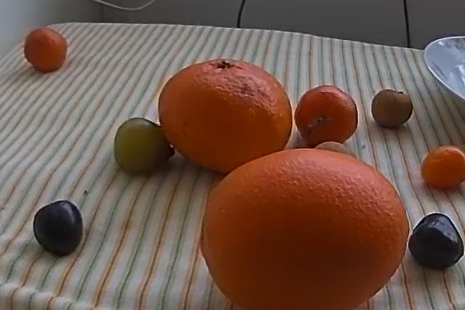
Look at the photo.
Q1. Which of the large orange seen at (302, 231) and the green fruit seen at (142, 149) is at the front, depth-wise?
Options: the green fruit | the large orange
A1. the large orange

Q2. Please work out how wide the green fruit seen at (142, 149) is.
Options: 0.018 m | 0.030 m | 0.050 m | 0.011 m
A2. 0.030 m

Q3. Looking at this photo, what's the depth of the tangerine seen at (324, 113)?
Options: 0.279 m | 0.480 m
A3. 0.279 m

